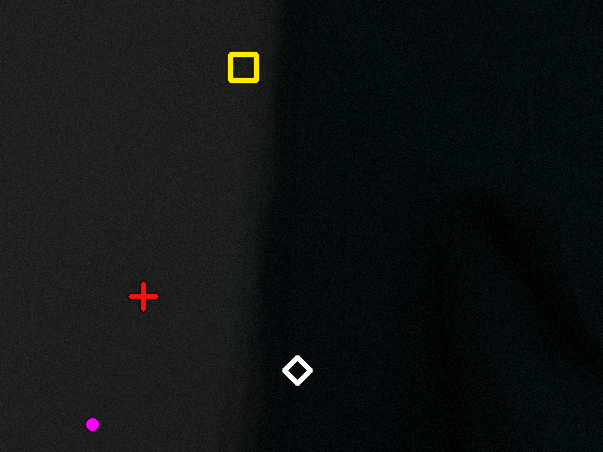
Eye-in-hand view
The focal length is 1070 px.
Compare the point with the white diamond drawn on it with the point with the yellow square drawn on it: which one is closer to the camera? point with the white diamond drawn on it
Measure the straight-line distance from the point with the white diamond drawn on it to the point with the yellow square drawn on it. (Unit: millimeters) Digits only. 93
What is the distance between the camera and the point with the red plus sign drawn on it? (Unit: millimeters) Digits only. 216
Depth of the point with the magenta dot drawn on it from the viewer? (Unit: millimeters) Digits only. 190
